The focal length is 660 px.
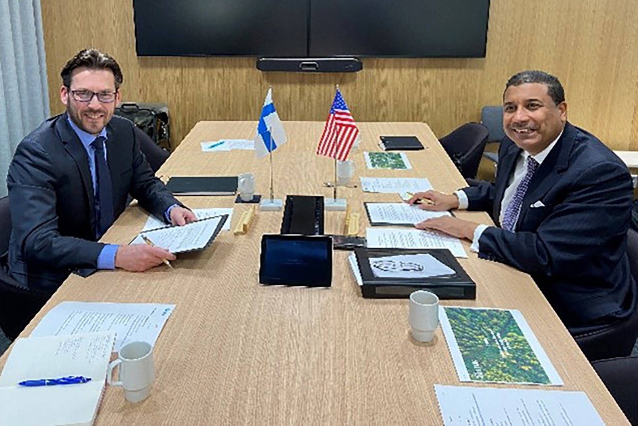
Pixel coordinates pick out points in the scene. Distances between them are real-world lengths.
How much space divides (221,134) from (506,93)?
1.99 metres

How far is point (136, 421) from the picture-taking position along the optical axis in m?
1.28

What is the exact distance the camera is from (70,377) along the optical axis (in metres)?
1.39

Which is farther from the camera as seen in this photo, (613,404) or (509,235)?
(509,235)

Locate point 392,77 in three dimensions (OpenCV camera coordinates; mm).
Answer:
(567, -1048, 5086)

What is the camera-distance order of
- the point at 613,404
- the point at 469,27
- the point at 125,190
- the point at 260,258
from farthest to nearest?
the point at 469,27
the point at 125,190
the point at 260,258
the point at 613,404

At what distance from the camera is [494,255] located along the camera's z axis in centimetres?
209

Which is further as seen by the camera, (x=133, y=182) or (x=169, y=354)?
(x=133, y=182)

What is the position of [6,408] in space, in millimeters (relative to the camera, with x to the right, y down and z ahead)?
(-610, 382, 1279)

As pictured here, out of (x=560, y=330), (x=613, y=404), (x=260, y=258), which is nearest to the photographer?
(x=613, y=404)

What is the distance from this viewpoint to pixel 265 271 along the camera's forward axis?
1.90 metres

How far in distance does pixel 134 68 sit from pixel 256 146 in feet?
9.53

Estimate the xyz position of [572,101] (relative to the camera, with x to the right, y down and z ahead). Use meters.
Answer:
(1.96, -0.87, 5.09)

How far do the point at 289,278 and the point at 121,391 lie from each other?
0.64 m

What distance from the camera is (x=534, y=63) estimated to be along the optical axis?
16.4ft

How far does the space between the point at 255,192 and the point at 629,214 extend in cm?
142

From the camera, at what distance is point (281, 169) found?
312 cm

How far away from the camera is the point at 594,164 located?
2008 mm

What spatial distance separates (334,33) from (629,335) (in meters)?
3.48

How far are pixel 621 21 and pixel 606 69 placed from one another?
0.36m

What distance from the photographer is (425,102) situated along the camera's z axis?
5.14 metres

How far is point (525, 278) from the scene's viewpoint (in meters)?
1.97

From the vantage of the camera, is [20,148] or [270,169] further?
[270,169]
